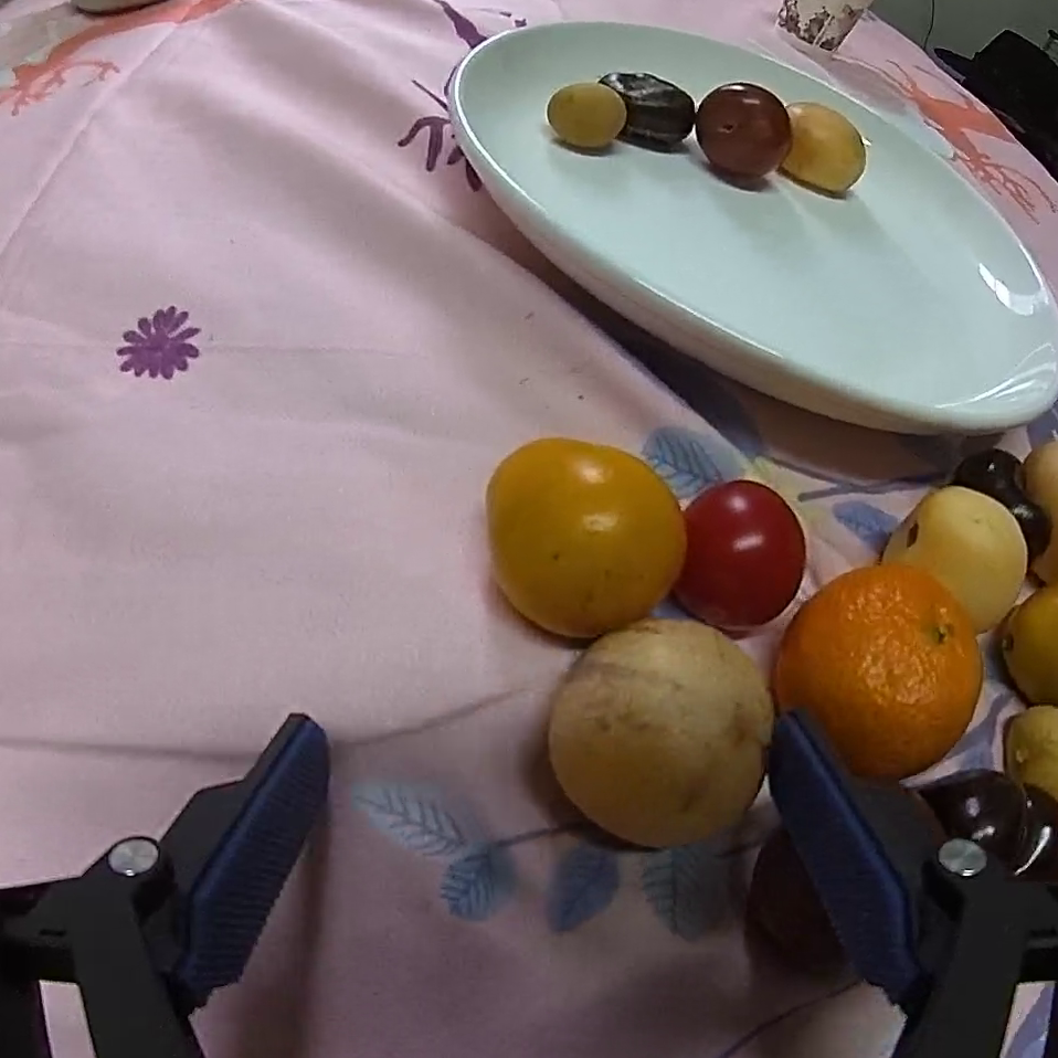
<question>After a left-right flip of the image, is the pale round fruit at (658, 733) to the right or left of the paper cup at (824, 0)?</question>
<answer>Right.</answer>
<question>From the camera's view, which side of the paper cup at (824, 0) should you push, right or left, to slide it away from the pale round fruit at (658, 733)?</question>
<answer>Left.</answer>
<question>Making a collage where they overlap and the real depth order is kept, which of the pale round fruit at (658, 733) or the paper cup at (824, 0) goes behind?</question>
<answer>The paper cup.</answer>
